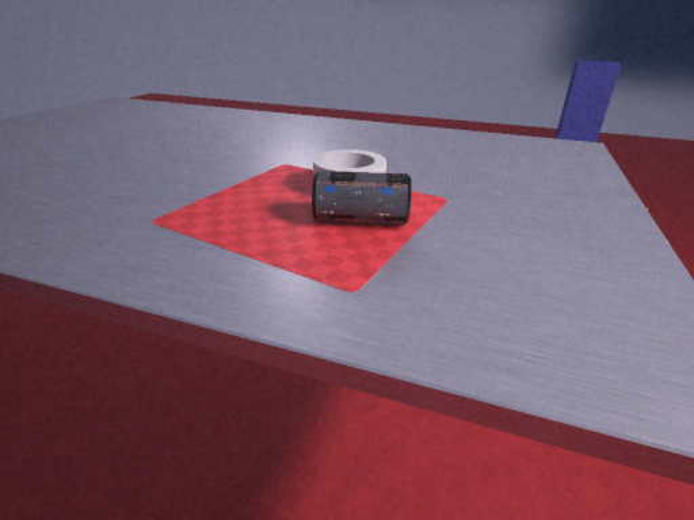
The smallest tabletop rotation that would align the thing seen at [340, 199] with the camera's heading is 87 deg.
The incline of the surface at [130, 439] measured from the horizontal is 0 deg.
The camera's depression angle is 31 deg.
